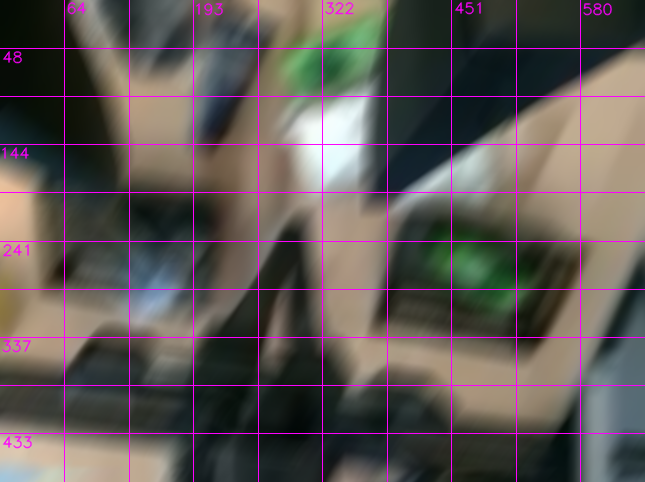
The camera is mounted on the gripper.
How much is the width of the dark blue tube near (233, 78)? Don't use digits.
four centimetres
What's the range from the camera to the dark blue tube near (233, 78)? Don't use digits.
forty-eight centimetres
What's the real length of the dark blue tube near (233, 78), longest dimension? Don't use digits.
ten centimetres
